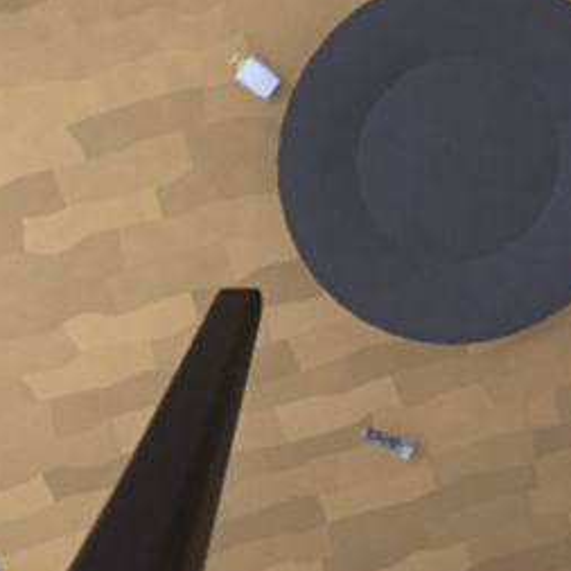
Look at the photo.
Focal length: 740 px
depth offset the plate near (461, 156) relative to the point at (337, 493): -7.0 centimeters
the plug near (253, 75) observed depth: 38.3 centimeters
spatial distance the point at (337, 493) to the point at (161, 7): 30.3 centimeters
